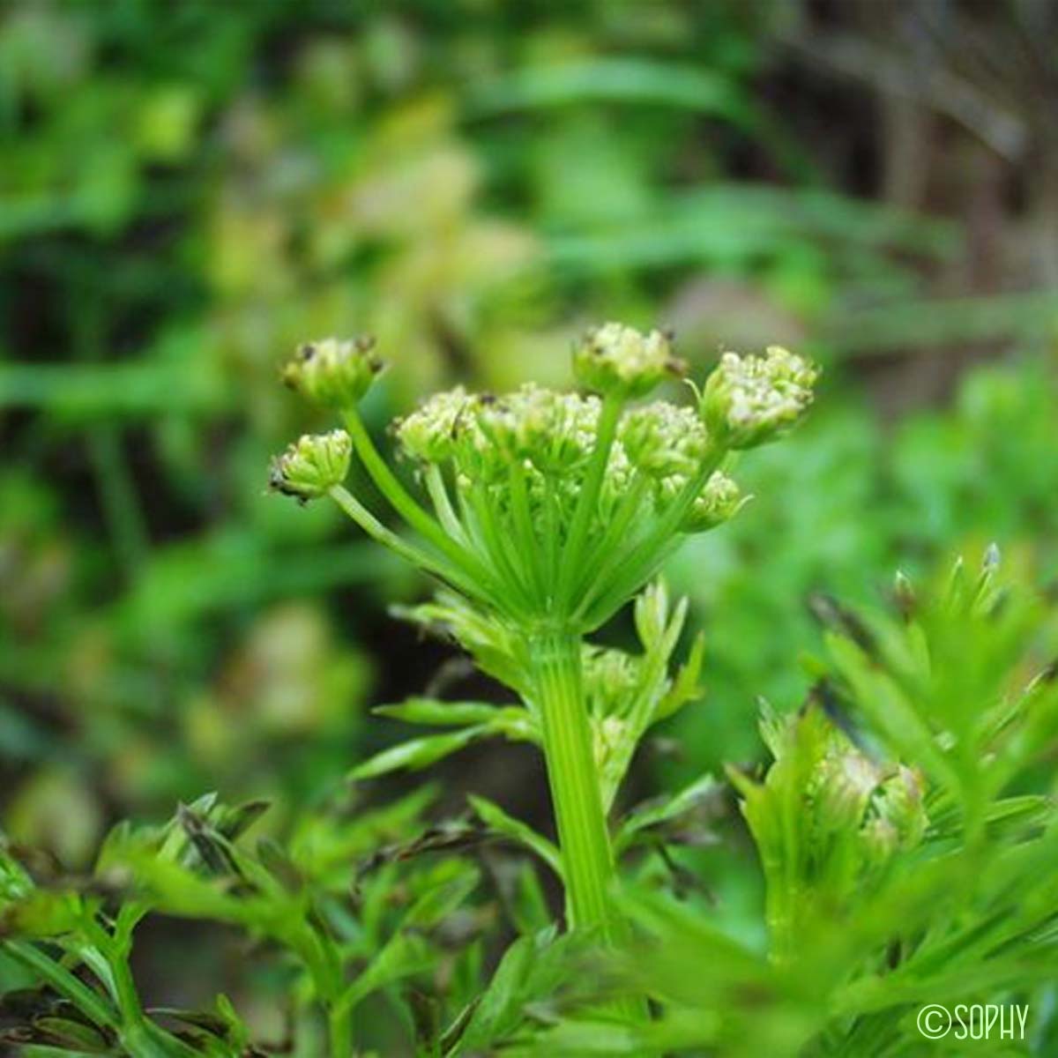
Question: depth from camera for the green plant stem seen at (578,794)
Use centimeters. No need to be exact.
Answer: 21cm.

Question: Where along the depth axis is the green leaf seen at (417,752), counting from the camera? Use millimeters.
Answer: 240mm, roughly.

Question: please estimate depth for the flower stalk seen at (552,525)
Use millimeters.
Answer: The depth is 215mm.

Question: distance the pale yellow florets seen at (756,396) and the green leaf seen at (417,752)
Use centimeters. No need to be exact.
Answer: Estimated: 5cm.

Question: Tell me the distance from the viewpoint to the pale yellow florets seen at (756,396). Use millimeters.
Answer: The depth is 213mm.

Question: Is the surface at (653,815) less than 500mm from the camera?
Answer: yep

